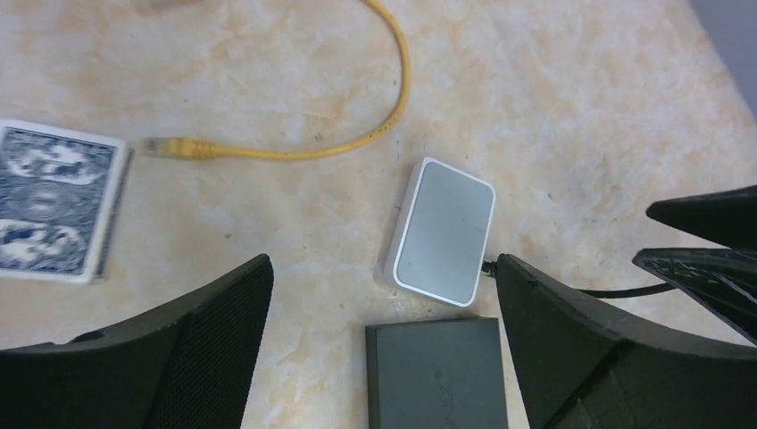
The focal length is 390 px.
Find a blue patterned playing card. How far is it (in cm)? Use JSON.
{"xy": [54, 210], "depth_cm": 22.0}
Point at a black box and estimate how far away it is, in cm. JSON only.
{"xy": [435, 376], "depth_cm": 26.8}
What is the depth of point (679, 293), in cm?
39.8
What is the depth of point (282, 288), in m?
0.271
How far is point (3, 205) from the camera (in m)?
0.212
